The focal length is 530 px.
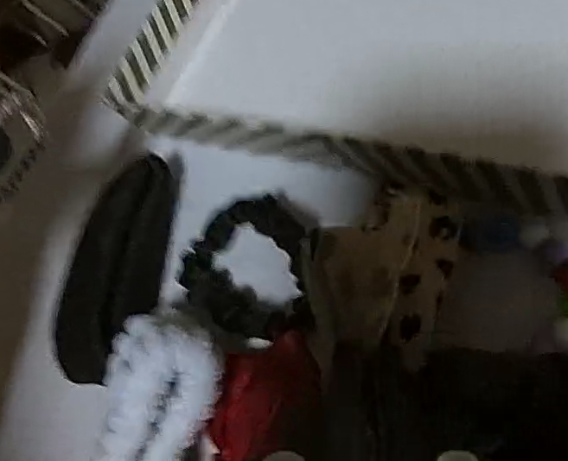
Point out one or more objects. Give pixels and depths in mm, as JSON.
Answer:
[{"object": "black scrunchie", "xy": [242, 274], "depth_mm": 213}, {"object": "white fluffy scrunchie", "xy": [156, 403], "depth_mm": 172}]

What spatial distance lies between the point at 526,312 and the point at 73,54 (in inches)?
100.13

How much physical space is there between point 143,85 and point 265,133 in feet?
0.386

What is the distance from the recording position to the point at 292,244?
0.187 metres

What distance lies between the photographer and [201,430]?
18.8 cm

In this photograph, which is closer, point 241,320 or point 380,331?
point 380,331

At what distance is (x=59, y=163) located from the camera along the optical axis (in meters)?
0.346

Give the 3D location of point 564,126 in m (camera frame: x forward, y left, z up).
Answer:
(0.155, -0.092, 0.035)

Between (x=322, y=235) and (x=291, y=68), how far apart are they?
117mm

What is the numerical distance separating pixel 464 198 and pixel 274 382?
8.5 centimetres

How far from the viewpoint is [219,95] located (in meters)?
0.262

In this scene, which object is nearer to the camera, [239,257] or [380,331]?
[380,331]

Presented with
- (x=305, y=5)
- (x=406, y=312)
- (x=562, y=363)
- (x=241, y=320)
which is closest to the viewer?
(x=562, y=363)

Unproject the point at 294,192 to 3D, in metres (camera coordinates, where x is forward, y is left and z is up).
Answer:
(0.212, -0.004, 0.015)

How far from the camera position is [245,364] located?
178mm

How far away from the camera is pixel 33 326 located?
0.970ft

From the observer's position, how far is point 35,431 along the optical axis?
0.264m

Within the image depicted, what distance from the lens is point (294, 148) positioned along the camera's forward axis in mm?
198
